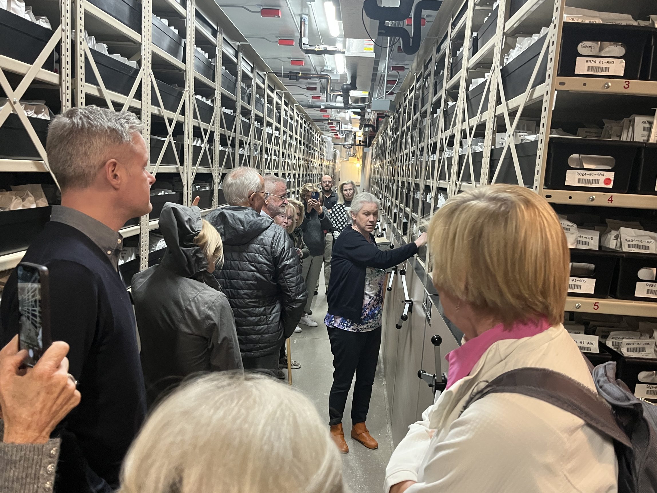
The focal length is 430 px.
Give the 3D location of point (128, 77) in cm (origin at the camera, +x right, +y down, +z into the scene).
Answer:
(-120, -101, 257)

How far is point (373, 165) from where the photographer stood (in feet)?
48.4

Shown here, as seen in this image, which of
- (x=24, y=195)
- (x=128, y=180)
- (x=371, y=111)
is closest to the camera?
(x=128, y=180)

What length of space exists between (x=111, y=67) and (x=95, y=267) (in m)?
1.58

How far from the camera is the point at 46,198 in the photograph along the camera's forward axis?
2070mm

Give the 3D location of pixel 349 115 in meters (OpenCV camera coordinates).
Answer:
(0.77, -4.90, 16.11)

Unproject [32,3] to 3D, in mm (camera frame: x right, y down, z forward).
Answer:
(-1421, -1166, 2055)

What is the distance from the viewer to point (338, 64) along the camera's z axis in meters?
8.22

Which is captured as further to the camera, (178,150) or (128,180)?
(178,150)

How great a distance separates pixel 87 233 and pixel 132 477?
105 centimetres

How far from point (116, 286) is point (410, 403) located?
2192mm

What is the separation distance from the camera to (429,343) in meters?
2.54

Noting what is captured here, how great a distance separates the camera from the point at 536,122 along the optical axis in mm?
2008

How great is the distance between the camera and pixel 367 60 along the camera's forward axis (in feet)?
21.0

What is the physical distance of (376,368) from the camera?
16.6 ft

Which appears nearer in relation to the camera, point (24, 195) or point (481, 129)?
point (24, 195)

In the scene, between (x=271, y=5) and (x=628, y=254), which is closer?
(x=628, y=254)

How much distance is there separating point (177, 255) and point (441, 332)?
53.1 inches

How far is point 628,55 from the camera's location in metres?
1.41

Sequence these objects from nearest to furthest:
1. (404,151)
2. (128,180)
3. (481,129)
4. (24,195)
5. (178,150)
(128,180) → (24,195) → (481,129) → (178,150) → (404,151)

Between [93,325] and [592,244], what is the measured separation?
1.71m

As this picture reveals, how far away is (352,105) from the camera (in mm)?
10751

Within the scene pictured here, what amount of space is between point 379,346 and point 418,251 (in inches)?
34.9
